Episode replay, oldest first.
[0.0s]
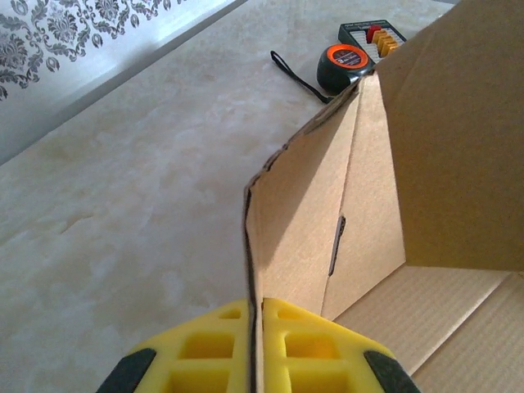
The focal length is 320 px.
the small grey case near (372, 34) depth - 40.6 centimeters
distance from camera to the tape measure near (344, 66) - 33.2 centimeters
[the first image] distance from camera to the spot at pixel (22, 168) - 29.9 centimeters
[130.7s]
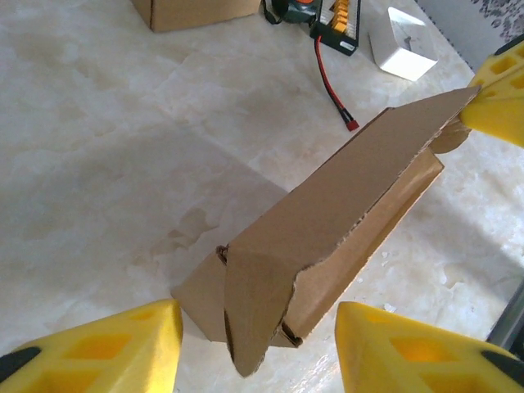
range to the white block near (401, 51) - 43.9 centimeters
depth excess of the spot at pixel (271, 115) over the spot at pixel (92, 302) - 12.8 centimeters
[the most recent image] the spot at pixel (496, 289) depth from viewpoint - 39.1 centimeters
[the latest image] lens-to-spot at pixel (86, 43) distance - 31.5 centimeters
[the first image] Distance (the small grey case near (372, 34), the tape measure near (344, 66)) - 11.8 centimeters
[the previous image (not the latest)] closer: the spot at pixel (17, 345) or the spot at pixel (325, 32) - The spot at pixel (17, 345)
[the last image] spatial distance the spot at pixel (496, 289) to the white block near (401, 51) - 33.3 centimeters
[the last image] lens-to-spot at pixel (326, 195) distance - 13.4 centimeters
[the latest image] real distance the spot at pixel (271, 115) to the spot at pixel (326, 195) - 25.0 centimeters
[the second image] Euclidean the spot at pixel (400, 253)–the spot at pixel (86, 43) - 39.6 centimeters
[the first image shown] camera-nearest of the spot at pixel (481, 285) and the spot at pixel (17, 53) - The spot at pixel (481, 285)
